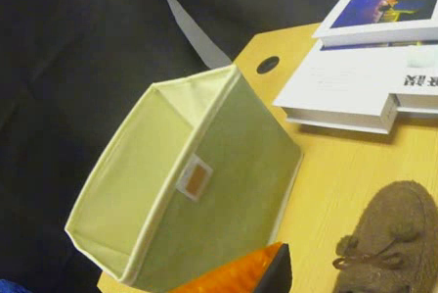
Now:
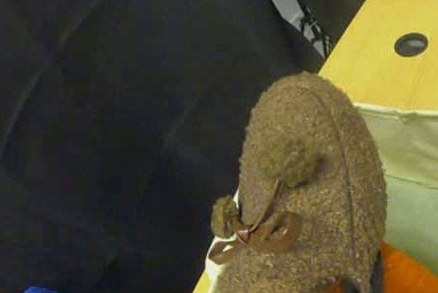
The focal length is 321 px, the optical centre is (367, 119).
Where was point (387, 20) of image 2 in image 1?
[259, 50]
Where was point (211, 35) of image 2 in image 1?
[140, 73]
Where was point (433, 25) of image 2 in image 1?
[286, 48]
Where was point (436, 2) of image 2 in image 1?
[294, 31]
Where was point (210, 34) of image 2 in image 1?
[139, 73]
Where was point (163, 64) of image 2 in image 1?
[104, 94]
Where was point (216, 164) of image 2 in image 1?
hidden
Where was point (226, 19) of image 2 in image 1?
[151, 60]
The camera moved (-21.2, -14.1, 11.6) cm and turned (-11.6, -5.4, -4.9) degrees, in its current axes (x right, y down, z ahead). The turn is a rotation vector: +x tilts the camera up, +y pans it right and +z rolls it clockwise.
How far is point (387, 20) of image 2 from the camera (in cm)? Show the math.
Match in image 1: (259, 50)
Lens distortion: too large to triangulate
Depth by eye ≈ 58.5 cm
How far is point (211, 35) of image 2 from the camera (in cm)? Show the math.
Match in image 1: (140, 73)
Lens distortion: too large to triangulate
Depth by eye ≈ 65.2 cm
